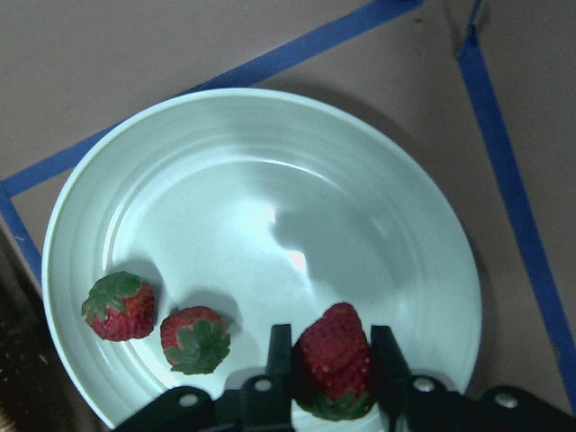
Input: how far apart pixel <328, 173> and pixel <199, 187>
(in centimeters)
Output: 6.2 cm
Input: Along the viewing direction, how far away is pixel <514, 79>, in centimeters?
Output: 17.4 cm
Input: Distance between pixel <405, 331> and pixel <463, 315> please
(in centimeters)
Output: 2.9 cm
